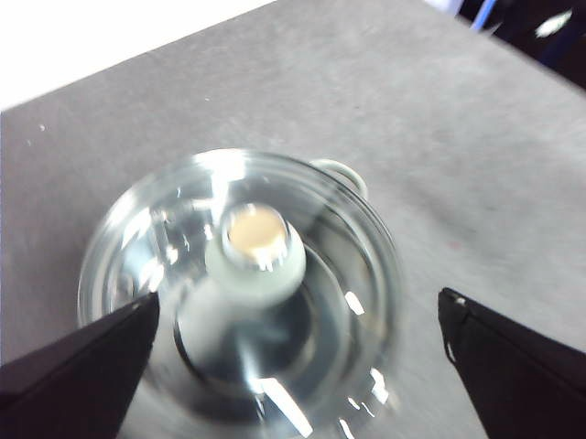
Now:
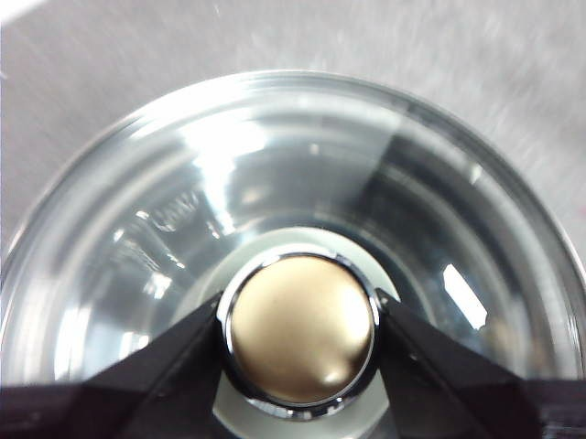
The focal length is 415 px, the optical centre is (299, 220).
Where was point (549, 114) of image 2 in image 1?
[431, 184]
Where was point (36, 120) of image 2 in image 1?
[68, 162]
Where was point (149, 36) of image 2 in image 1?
[157, 112]
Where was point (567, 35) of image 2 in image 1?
[446, 134]
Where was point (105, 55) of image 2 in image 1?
[124, 122]
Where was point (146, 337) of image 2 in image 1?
[154, 287]
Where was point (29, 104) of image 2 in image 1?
[63, 151]
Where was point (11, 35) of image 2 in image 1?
[52, 102]
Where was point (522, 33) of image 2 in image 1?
[416, 131]
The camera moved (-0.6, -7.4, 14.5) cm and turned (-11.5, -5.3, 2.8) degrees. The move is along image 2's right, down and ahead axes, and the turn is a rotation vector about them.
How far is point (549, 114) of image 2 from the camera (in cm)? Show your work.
Match in image 1: (431, 184)
Lens distortion: small
Without the rotation = (431, 184) rotated by (11.5, 5.3, -2.8) degrees = (477, 86)
Parallax in x = 477 - 549 = -72 px
Pixels from centre = 477 - 299 = 178 px
Depth = (focal length * move right - pixels from centre * move ahead) / parallax = (415 * (-0.6) - 178 * 14.5) / (-72) = (-249 - 2581) / (-72) = -2830 / (-72) = 39.3 cm
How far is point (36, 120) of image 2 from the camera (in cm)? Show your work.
Match in image 1: (68, 162)
Lens distortion: small
Without the rotation = (68, 162) rotated by (11.5, 5.3, -2.8) degrees = (102, 89)
Parallax in x = 102 - 36 = 66 px
Pixels from centre = 102 - 299 = -197 px
Depth = (focal length * move right - pixels from centre * move ahead) / parallax = (415 * (-0.6) - (-197) * 14.5) / 66 = (-249 - (-2856.5)) / 66 = 2607.5 / 66 = 39.5 cm
